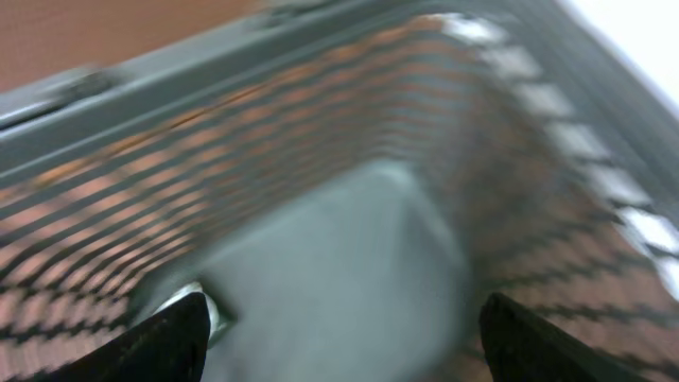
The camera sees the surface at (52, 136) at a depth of 0.17 metres.
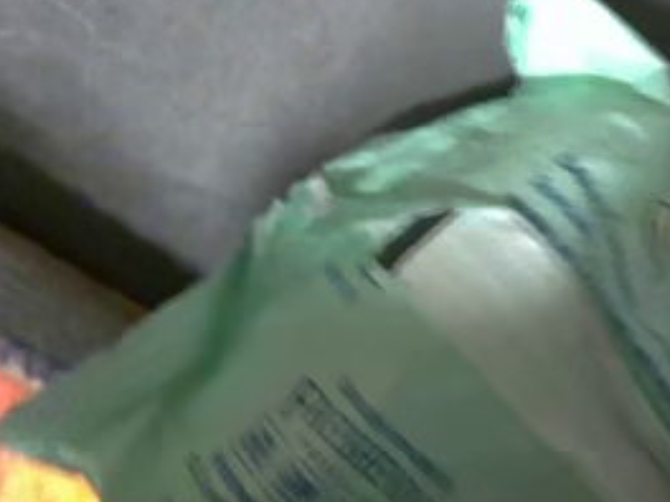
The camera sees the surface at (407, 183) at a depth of 0.08 metres.
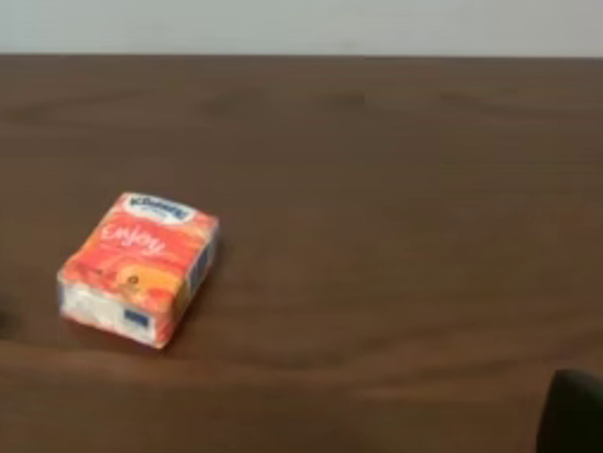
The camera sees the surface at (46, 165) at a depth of 0.45 metres.
